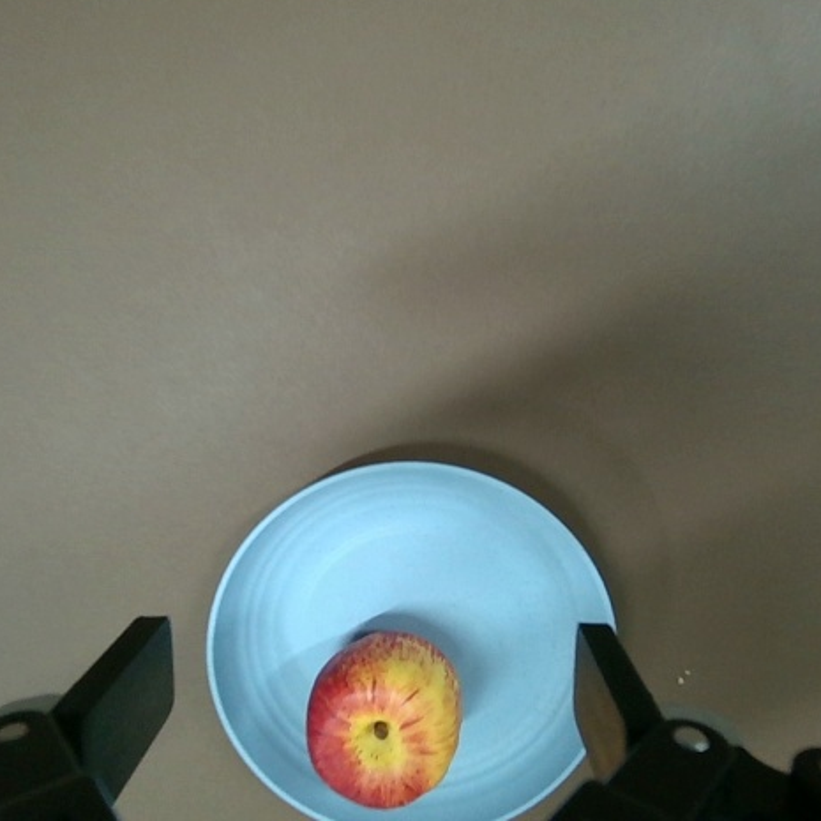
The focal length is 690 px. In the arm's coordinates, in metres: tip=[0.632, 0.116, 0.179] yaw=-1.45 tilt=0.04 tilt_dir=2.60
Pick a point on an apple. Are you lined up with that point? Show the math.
Apple: pixel (384, 707)
Spot straight below the gripper: (405, 492)
Error right in the image ≈ -0.009 m
Error up in the image ≈ -0.085 m
Image right, in the arm's axes = (cos(yaw), sin(yaw)) = (cos(-1.45), sin(-1.45)) = (0.121, -0.993)
Image up, in the arm's axes = (-sin(yaw), cos(yaw)) = (0.993, 0.121)
Move = error right · image right + error up · image up = -0.009 · (0.121, -0.993) + (-0.085) · (0.993, 0.121) = (-0.085, -0.001) m
Target = tip + move = (0.632, 0.116) + (-0.085, -0.001) = (0.547, 0.115) m
Distance to move = √((-0.085)² + (-0.001)²) = 0.085 m
Lined up (within 0.02 m)? 0.085 ≥ 0.02, so no
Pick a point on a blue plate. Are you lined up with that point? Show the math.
Blue plate: pixel (435, 551)
Spot straight below the gripper: (405, 492)
Error right in the image ≈ 0.013 m
Error up in the image ≈ -0.033 m
Image right, in the arm's axes = (cos(yaw), sin(yaw)) = (cos(-1.45), sin(-1.45)) = (0.121, -0.993)
Image up, in the arm's axes = (-sin(yaw), cos(yaw)) = (0.993, 0.121)
Move = error right · image right + error up · image up = 0.013 · (0.121, -0.993) + (-0.033) · (0.993, 0.121) = (-0.031, -0.017) m
Target = tip + move = (0.632, 0.116) + (-0.031, -0.017) = (0.601, 0.099) m
Distance to move = √((-0.031)² + (-0.017)²) = 0.035 m
Lined up (within 0.02 m)? 0.035 ≥ 0.02, so no
